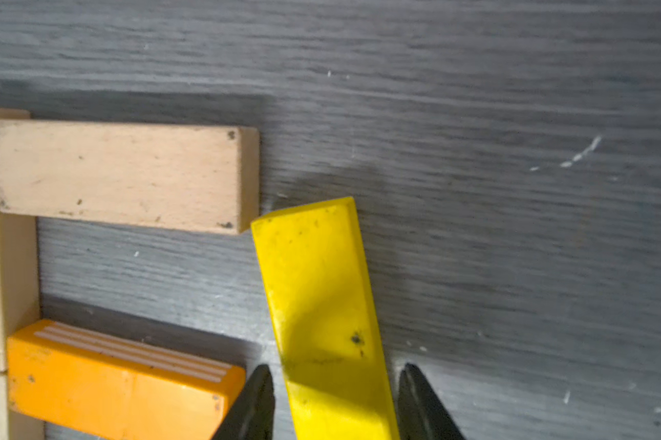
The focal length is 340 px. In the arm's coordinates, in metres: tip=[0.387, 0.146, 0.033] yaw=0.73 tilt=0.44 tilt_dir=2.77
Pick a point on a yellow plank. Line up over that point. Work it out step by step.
Yellow plank: at (321, 288)
Going straight down, the gripper lands at: (348, 377)
Offset right in the picture: about -0.008 m
Offset up in the picture: about 0.023 m
Picture right, in the arm's axes = (cos(yaw), sin(yaw)) = (cos(0.73), sin(0.73)) = (0.745, 0.667)
Picture up, in the arm's axes = (-sin(yaw), cos(yaw)) = (-0.667, 0.745)
Move = offset right * picture right + offset up * picture up = -0.008 * (0.745, 0.667) + 0.023 * (-0.667, 0.745) = (-0.021, 0.012) m
New position = tip + move = (0.387, 0.146) + (-0.021, 0.012) = (0.366, 0.158) m
Length of the move = sqrt((-0.021)^2 + 0.012^2) = 0.024 m
Already lined up (within 0.02 m)? 0.024 >= 0.02, so no
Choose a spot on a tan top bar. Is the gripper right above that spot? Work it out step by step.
Tan top bar: at (125, 175)
Going straight down, the gripper lands at: (348, 377)
Offset right in the picture: about -0.071 m
Offset up in the picture: about 0.051 m
Picture right, in the arm's axes = (cos(yaw), sin(yaw)) = (cos(0.73), sin(0.73)) = (0.745, 0.667)
Picture up, in the arm's axes = (-sin(yaw), cos(yaw)) = (-0.667, 0.745)
Move = offset right * picture right + offset up * picture up = -0.071 * (0.745, 0.667) + 0.051 * (-0.667, 0.745) = (-0.087, -0.009) m
New position = tip + move = (0.387, 0.146) + (-0.087, -0.009) = (0.300, 0.137) m
Length of the move = sqrt((-0.087)^2 + (-0.009)^2) = 0.087 m
Lined up (within 0.02 m)? 0.087 >= 0.02, so no
